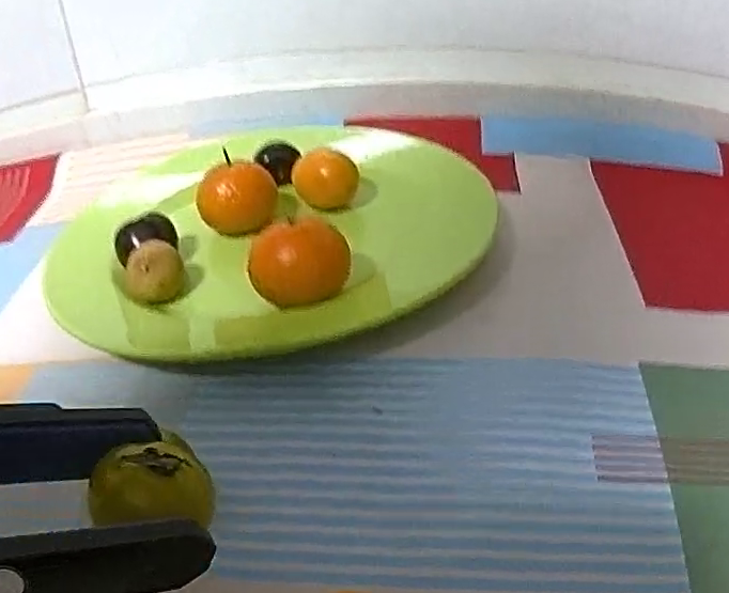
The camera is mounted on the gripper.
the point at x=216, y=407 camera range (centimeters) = 23
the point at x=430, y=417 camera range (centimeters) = 22
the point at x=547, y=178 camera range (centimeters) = 37
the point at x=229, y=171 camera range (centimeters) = 32
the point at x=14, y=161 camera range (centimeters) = 46
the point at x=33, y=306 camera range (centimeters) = 31
